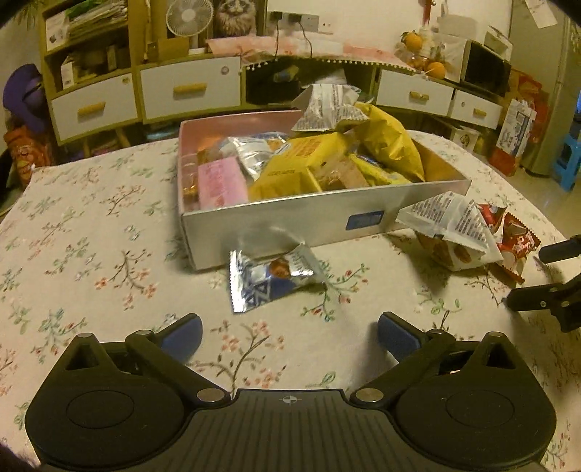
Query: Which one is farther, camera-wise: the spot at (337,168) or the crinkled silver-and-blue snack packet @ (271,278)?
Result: The spot at (337,168).
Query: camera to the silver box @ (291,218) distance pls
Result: 17.2 centimeters.
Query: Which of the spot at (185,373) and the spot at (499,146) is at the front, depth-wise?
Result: The spot at (185,373).
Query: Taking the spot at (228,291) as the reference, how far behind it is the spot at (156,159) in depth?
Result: 13.7 centimeters.
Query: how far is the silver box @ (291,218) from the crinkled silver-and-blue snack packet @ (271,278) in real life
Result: 4.1 centimeters.
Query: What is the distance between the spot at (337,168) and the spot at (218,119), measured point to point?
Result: 17.5 centimeters.
